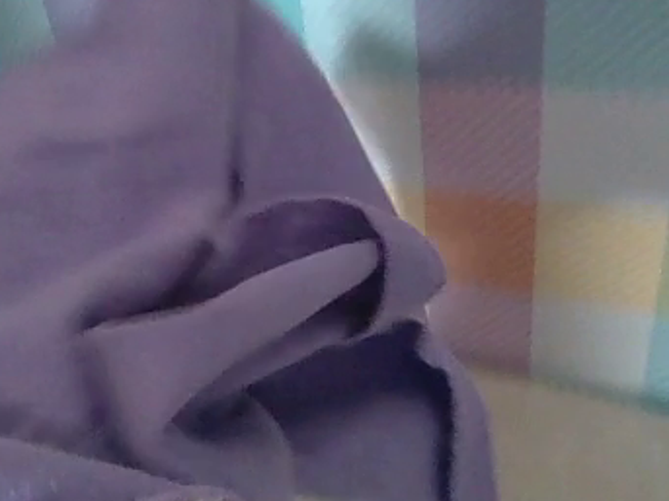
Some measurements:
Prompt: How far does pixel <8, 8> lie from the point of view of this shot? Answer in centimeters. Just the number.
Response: 69

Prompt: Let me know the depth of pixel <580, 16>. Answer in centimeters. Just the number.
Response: 50

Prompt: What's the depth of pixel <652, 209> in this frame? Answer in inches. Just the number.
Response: 22

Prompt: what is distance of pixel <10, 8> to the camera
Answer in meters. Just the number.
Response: 0.69

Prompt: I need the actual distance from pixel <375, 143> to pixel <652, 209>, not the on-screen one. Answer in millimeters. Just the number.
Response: 203

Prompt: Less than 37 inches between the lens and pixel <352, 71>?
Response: Yes

